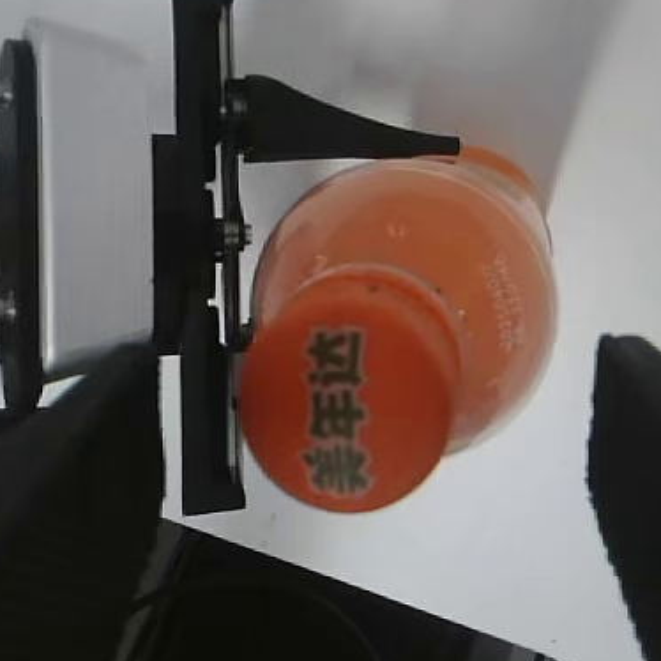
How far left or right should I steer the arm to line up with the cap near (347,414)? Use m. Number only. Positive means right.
-0.004
